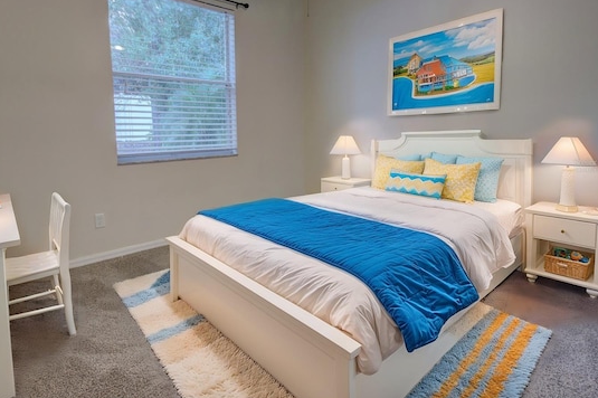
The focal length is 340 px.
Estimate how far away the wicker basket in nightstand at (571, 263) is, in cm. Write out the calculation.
Endpoints: (543, 258), (593, 268)
Real span ≈ 35.4 cm
Span in the image = √((593 − 543)² + (268 − 258)²) = 51 px
Depth = focal length × real span / span in the image = 340 × 35.4 / 51 = 236.0 cm
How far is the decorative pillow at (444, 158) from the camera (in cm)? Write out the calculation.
Endpoints: (428, 156), (456, 160)
Real span ≈ 24.8 cm
Span in the image = √((456 − 428)² + (160 − 156)²) = 28 px
Depth = focal length × real span / span in the image = 340 × 24.8 / 28 = 301.1 cm
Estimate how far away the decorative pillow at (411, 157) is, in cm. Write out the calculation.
Endpoints: (397, 157), (422, 157)
Real span ≈ 23.9 cm
Span in the image = 422 − 397 = 25 px
Depth = focal length × real span / span in the image = 340 × 23.9 / 25 = 325.0 cm
